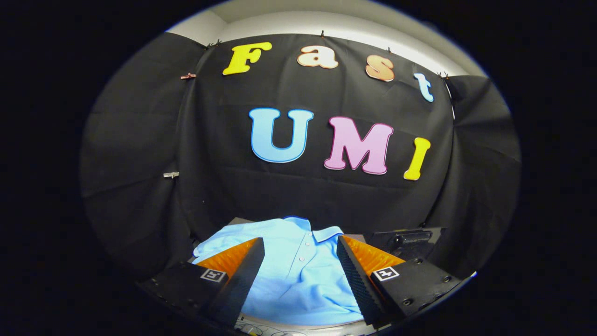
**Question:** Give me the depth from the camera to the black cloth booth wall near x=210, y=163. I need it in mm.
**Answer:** 773 mm

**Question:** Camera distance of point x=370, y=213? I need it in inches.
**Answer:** 32.2 in

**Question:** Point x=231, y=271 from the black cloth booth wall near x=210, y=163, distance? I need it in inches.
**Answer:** 34.6 in

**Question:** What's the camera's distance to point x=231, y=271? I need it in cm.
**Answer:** 6.8 cm

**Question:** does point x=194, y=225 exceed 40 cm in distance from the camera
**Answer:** yes

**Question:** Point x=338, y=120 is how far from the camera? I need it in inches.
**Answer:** 27.9 in

